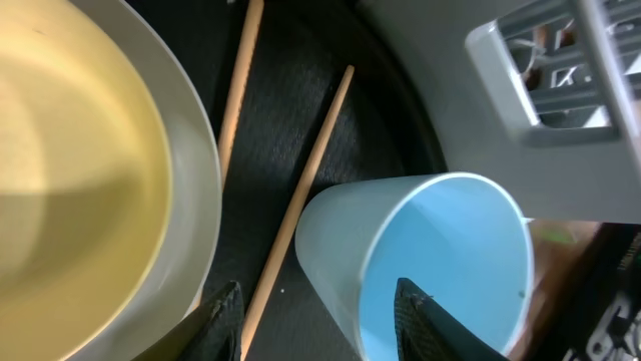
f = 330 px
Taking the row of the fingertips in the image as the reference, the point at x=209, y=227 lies above it.
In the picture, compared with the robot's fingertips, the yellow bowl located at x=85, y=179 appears higher.
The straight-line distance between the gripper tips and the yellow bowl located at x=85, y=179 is 10.9 cm.
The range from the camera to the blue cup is 15.7 cm.
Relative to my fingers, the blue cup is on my right.
